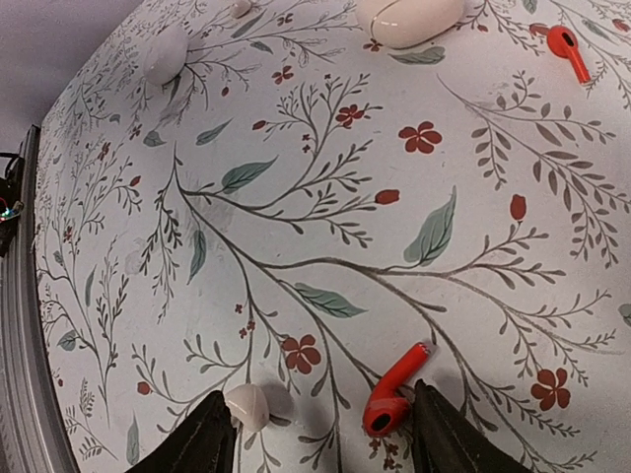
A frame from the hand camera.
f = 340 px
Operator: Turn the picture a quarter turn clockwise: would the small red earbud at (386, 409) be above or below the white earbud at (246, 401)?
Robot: Below
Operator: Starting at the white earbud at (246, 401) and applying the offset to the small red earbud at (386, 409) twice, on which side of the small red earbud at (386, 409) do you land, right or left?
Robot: Right
